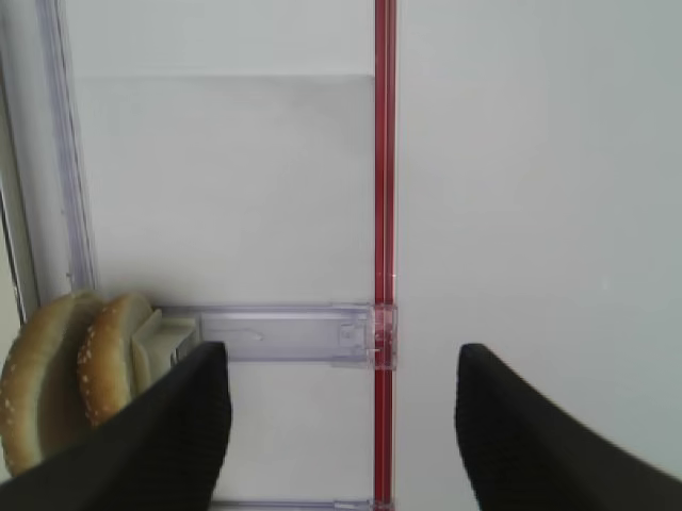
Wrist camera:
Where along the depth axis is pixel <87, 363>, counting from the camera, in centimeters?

I'd say 21.9 centimeters.

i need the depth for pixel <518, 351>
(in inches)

I'd estimate 11.5 inches.

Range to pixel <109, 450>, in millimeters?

I'd estimate 75 millimeters.

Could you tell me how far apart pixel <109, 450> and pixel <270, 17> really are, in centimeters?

Roughly 22.5 centimeters.

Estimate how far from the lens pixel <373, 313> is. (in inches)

Maybe 11.4 inches.

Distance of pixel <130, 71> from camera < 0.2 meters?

No.

